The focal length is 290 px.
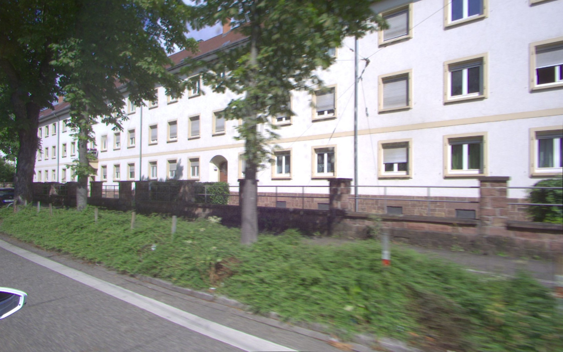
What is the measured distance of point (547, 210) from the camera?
6.29m

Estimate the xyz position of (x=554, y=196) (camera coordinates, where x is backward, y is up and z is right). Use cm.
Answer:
(-604, -30, 571)

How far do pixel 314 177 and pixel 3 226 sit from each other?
12750 millimetres

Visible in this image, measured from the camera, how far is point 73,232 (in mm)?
7233

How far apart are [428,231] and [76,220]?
354 inches

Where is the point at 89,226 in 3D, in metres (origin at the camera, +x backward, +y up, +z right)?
(-7.21, -1.08, -4.82)

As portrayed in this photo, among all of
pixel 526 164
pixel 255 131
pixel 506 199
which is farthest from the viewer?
pixel 526 164

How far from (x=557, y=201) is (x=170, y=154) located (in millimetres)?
22842

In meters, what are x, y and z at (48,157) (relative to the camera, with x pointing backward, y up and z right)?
(-39.73, 3.13, -32.24)

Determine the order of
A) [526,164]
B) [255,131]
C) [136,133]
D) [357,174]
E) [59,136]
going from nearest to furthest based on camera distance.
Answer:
1. [255,131]
2. [526,164]
3. [357,174]
4. [136,133]
5. [59,136]

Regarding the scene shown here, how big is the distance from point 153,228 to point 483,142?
12.1 m

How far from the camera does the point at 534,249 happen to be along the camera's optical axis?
18.7 ft

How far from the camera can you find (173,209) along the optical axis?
12.8 m

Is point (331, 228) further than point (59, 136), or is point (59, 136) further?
point (59, 136)

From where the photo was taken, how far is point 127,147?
27.2m

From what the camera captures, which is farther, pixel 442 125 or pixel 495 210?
pixel 442 125

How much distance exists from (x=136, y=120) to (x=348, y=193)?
80.0 feet

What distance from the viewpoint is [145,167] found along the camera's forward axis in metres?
25.4

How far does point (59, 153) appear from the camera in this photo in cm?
3730

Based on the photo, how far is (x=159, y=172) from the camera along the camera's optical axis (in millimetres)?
24074

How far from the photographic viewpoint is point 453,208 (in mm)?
11760

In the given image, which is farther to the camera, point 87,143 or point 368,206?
point 368,206

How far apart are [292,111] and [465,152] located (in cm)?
986
